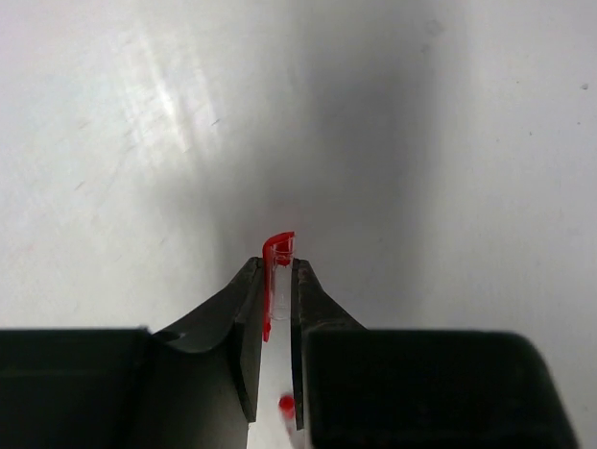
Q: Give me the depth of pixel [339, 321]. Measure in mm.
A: 84 mm
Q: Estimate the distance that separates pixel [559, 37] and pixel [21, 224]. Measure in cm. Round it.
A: 22 cm
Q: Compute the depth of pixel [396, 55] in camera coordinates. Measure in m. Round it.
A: 0.14 m
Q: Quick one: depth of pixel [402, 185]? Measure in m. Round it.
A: 0.16 m
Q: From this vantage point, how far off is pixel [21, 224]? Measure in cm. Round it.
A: 15 cm
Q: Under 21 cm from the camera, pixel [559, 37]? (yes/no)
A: yes
